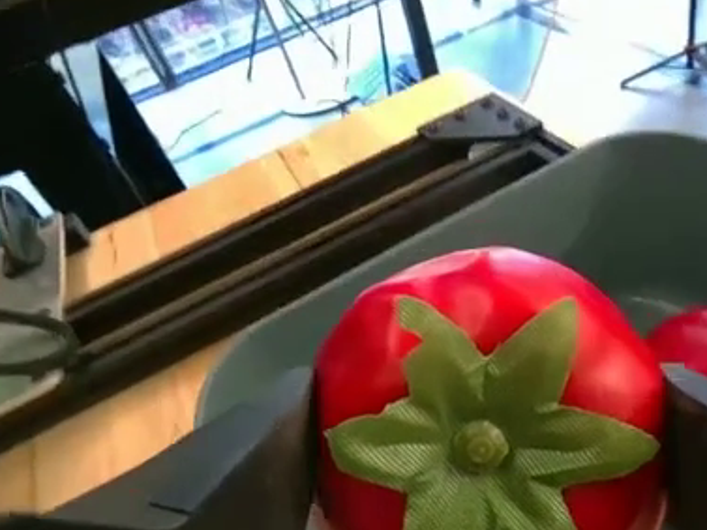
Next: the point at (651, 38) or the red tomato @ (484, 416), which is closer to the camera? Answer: The red tomato @ (484, 416) is closest.
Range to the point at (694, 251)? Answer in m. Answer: 0.236 m from the camera.
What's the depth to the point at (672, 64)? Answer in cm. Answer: It's 212.3 cm away.
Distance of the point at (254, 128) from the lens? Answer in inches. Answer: Maybe 102.8 in.
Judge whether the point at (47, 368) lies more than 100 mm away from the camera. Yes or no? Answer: yes
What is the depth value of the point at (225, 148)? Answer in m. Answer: The camera is 2.541 m from the point at (225, 148).
